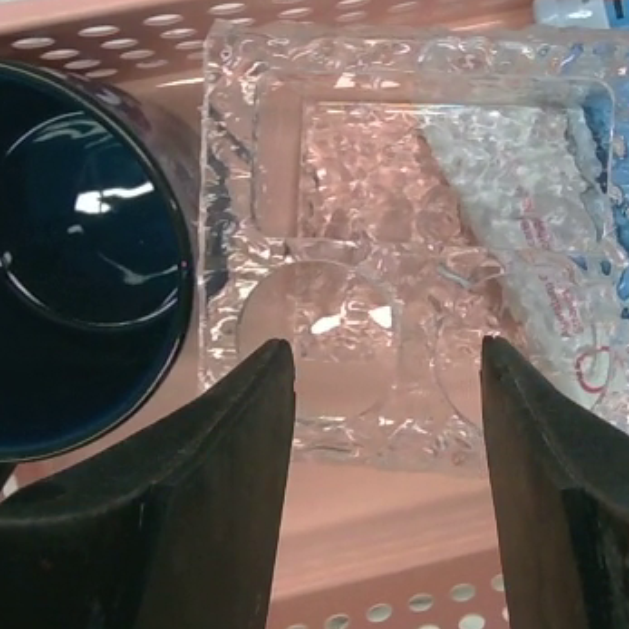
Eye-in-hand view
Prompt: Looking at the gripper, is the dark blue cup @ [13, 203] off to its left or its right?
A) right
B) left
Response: B) left

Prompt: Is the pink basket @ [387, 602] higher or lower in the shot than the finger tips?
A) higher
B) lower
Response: B) lower

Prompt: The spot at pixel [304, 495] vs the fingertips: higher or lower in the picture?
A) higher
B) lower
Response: B) lower

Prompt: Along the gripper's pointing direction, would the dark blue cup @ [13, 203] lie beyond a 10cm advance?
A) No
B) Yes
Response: A) No

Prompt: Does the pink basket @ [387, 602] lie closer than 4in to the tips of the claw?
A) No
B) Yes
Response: A) No

